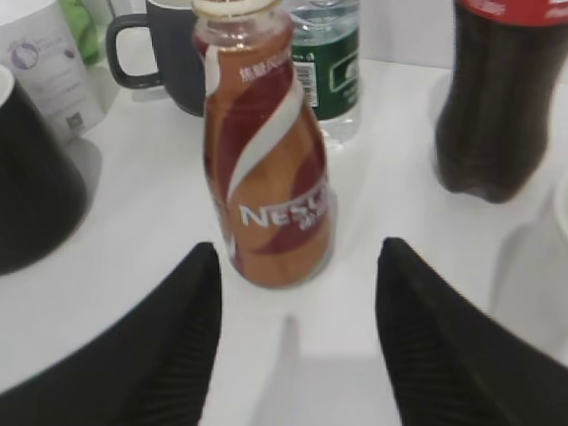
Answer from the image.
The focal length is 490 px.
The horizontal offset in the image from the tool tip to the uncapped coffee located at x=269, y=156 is eleven millimetres left.
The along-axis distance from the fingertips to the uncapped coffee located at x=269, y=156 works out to seventy-eight millimetres.
